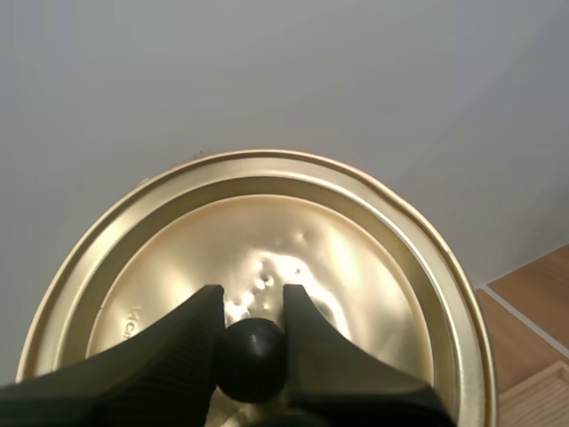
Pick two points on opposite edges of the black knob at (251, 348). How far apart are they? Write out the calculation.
Real size ≈ 2.6 cm
Edges: (244, 401), (256, 318)
Size in the image = √((256 - 244)² + (401 - 318)²) = 84 px
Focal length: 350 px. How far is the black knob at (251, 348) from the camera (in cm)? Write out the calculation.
Depth = focal length × real size / size in the image = 350 × 2.6 / 84 = 10.8 cm
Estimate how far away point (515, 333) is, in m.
0.542
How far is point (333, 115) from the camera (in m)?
0.303
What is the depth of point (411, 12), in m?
0.283
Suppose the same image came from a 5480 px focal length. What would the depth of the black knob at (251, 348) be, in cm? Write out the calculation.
Depth = focal length × real size / size in the image = 5480 × 2.6 / 84 = 169.6 cm
